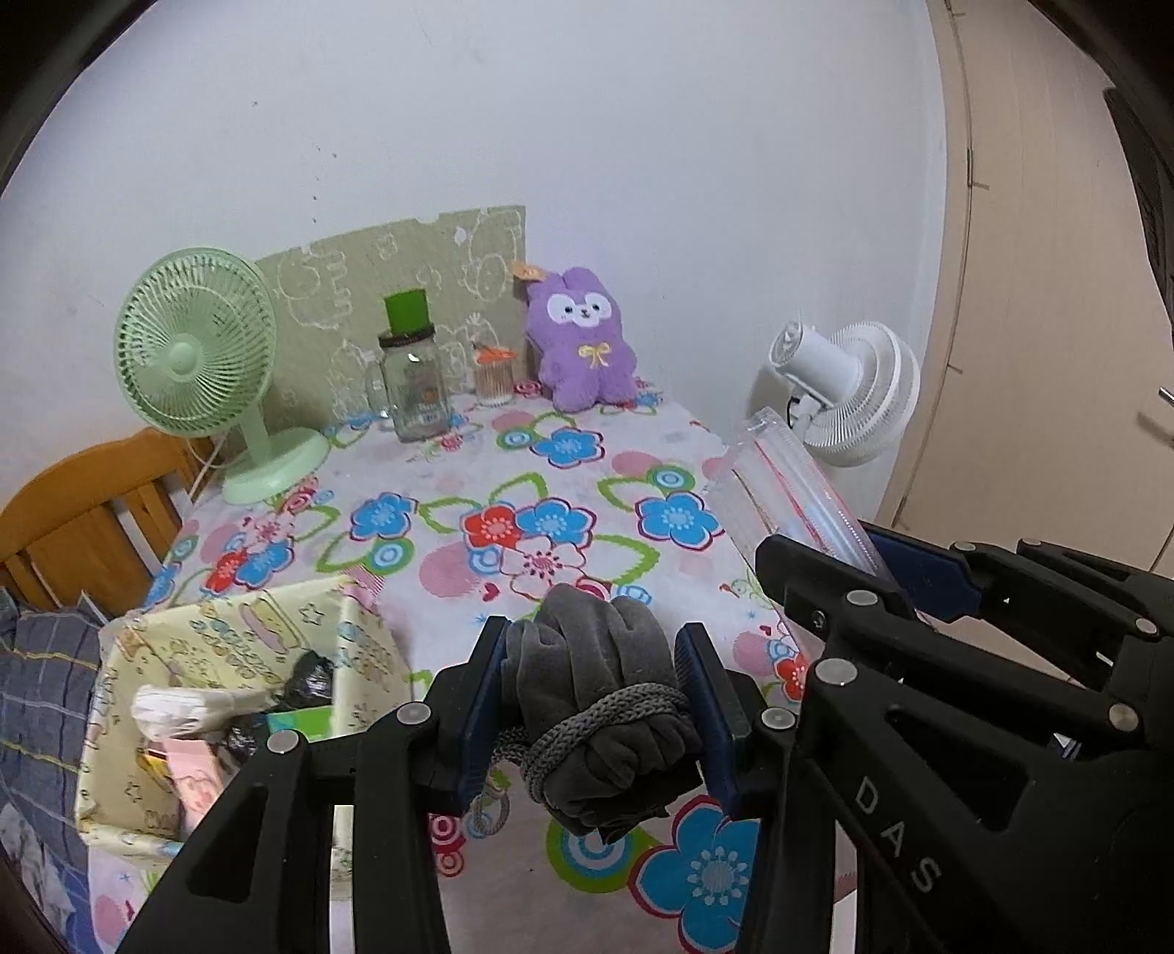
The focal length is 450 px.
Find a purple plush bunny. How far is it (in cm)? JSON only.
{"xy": [583, 338], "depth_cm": 56.4}
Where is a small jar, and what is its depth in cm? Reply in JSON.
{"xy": [494, 375], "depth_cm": 59.1}
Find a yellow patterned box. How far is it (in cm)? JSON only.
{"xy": [242, 661], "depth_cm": 21.1}
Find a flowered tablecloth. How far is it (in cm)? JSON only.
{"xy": [513, 470], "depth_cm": 47.7}
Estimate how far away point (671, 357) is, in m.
0.762
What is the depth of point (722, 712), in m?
0.074
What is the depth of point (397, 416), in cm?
51.5
